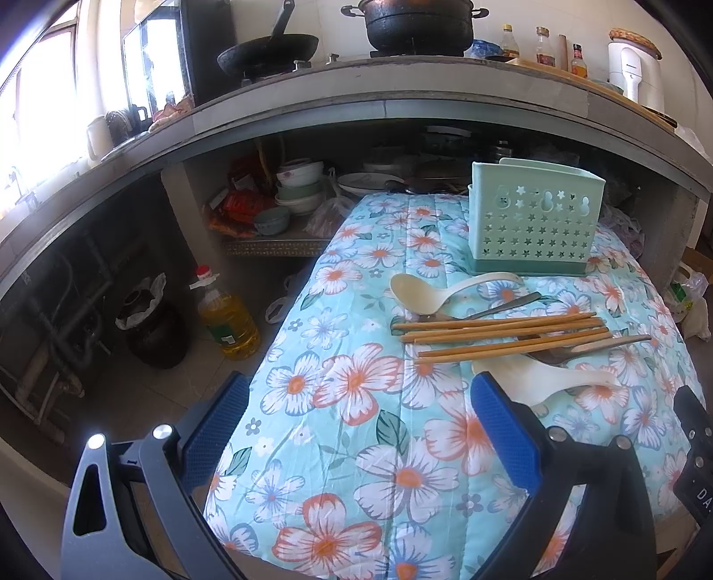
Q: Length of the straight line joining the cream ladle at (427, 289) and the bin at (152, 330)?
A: 89.9 centimetres
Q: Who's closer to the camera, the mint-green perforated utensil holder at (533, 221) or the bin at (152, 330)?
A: the mint-green perforated utensil holder
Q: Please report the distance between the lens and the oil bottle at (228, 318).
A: 78.5 centimetres
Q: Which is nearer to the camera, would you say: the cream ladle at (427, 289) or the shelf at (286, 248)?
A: the cream ladle
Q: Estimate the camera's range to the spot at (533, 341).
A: 21.1 centimetres
